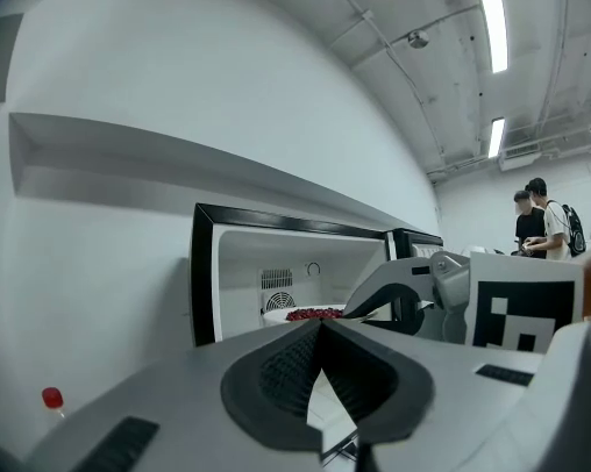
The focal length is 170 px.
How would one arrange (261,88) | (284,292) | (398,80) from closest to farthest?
(284,292)
(261,88)
(398,80)

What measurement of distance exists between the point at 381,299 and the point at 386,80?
92.93 inches

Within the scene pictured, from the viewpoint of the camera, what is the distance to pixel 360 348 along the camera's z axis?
0.07 metres

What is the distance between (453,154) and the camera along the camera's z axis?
254.8cm

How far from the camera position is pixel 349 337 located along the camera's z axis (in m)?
0.08

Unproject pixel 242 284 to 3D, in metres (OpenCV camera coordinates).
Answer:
(-0.124, 0.111, 0.397)

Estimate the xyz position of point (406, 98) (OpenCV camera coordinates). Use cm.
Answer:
(132.2, -172.4, 156.9)

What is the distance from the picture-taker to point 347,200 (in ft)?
2.67

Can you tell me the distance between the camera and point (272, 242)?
27.7cm

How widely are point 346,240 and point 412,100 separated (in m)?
2.52

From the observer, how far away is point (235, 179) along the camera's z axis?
581mm

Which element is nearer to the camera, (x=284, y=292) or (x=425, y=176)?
(x=284, y=292)

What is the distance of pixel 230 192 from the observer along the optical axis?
0.58m

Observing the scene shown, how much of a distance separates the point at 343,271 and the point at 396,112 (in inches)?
98.65

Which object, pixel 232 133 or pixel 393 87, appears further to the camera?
pixel 393 87

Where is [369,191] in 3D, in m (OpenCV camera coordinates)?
(0.420, -0.260, 0.933)

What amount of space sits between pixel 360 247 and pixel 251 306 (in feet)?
0.95

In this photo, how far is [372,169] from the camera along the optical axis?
102.9cm

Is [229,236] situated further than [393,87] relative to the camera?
No

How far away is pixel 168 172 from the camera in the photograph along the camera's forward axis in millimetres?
455

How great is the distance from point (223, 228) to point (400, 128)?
9.657 feet

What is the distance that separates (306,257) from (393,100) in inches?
94.45

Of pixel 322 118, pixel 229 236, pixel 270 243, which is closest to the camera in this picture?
pixel 229 236
